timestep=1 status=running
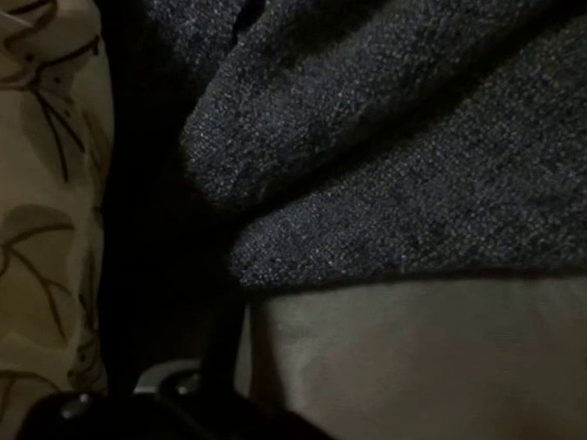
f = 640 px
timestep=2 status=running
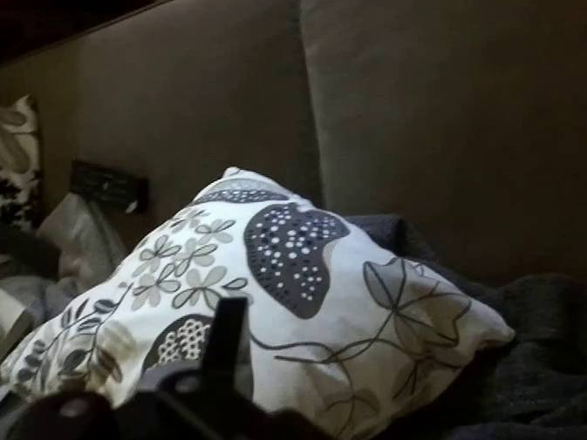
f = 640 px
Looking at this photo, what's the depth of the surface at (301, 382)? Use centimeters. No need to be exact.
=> 50
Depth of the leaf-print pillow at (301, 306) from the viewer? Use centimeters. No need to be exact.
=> 54
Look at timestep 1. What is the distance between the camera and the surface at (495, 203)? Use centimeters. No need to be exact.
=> 25
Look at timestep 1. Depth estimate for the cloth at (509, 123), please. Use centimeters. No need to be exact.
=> 27
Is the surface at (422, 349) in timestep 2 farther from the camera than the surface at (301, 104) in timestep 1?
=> yes
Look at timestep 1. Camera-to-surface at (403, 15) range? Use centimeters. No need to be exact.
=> 26
